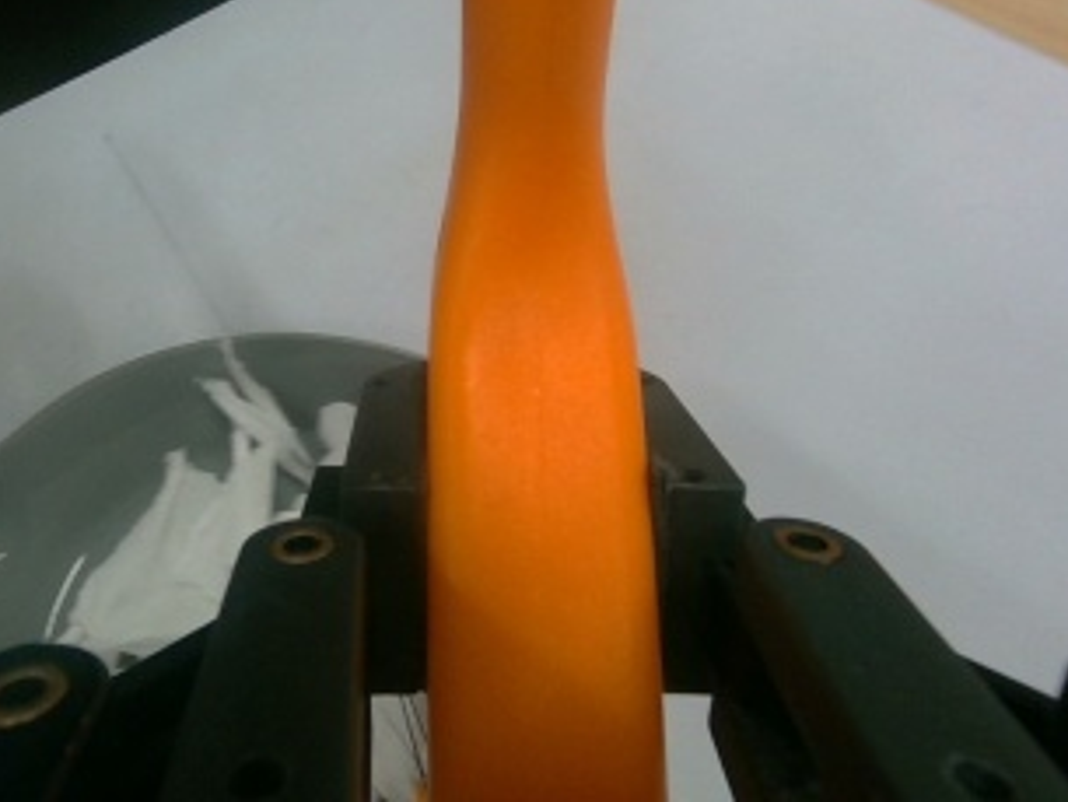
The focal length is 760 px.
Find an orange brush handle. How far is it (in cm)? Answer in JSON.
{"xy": [548, 677], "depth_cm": 7.2}
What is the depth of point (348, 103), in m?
0.31
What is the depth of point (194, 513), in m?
0.22
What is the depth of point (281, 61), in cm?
33.2
